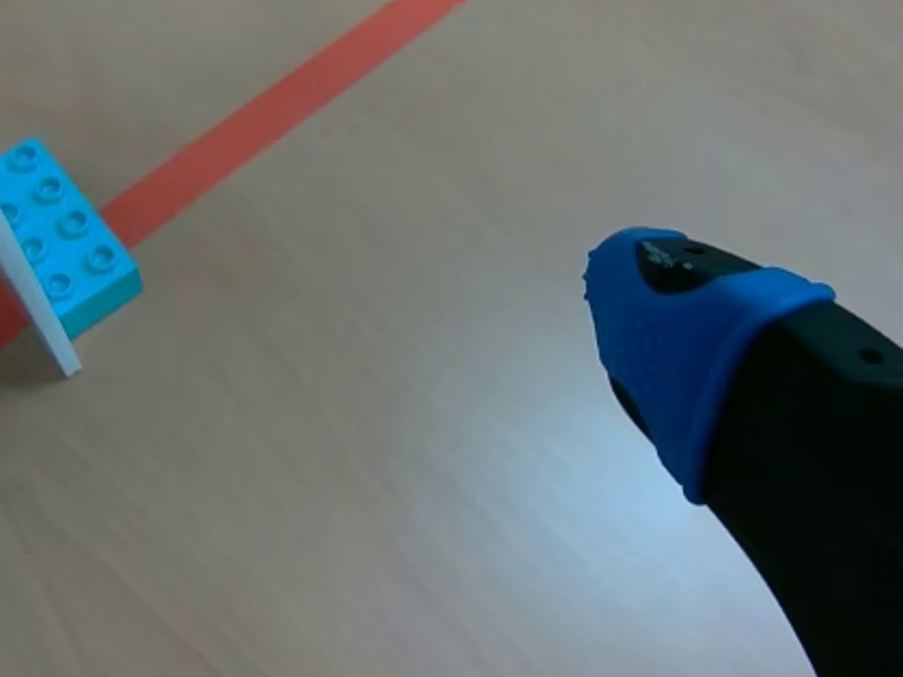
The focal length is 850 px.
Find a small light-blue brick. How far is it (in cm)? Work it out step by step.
Location: (65, 225)
Edges: (19, 145), (108, 314)
Span in pixels = sqrt((108 - 19)^2 + (314 - 145)^2) = 191 px
Actual span ≈ 6.7 cm
Distance from the camera = focal length * actual span / span in pixels = 850 * 6.7 / 191 = 29.8 cm
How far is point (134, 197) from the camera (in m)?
0.308
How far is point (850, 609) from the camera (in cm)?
7.4
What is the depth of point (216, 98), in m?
0.328
